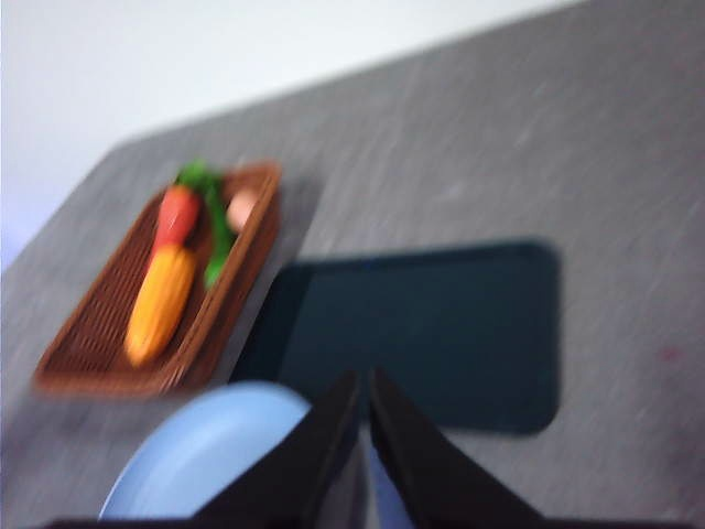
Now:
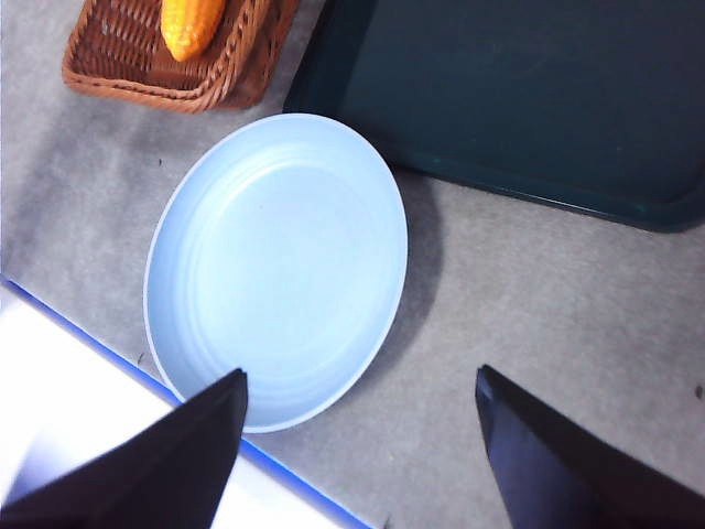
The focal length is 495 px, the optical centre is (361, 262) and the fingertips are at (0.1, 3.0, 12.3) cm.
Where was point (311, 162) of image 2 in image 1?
[251, 422]
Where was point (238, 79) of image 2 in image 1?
[190, 368]
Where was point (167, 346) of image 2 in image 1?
out of view
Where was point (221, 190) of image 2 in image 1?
[168, 460]
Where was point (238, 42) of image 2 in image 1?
[194, 338]
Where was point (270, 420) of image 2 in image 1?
out of view
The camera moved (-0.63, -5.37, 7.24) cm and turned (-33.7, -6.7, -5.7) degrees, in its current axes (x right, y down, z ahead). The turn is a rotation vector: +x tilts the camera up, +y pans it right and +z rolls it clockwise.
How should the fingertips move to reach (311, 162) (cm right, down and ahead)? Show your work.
In image 1: (251, 422)
Lens distortion: small
With the camera's turn undone = (251, 422) rotated by (33.7, 6.7, 5.7) degrees = (312, 113)
Shift in y = 113 - 162 = -49 px
Pixels from centre = 113 - 262 = -149 px
Depth = (focal length × move down - pixels from centre × move ahead) / shift = (495 × (-5.37) - (-149) × 7.24) / (-49) = (-2658.15 - (-1078.76)) / (-49) = -1579.39 / (-49) = 32.2 cm
Right of the camera = (x - centre x) × depth / focal length = (311 - 361) × 32.2 / 495 = -3.3 cm
Down from the camera = (y - centre y) × depth / focal length = (162 - 262) × 32.2 / 495 = -6.5 cm
From the fingertips = (right, down, depth) - fingertips = (-3.3, -6.5, 32.2) - (0.1, 3.0, 12.3) = (-3.4, -9.5, 19.9) cm
Between the fingers? no
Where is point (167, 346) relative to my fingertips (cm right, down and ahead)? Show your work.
In image 1: out of view, so can't triangulate
Estimated depth ≈ 32.6 cm
Right of the camera ≈ -12.6 cm
Down from the camera ≈ 5.5 cm
From the fingertips = (right, down, depth) - fingertips = (-12.6, 5.5, 32.6) - (0.1, 3.0, 12.3) = (-12.7, 2.5, 20.3) cm
Between the fingers? no
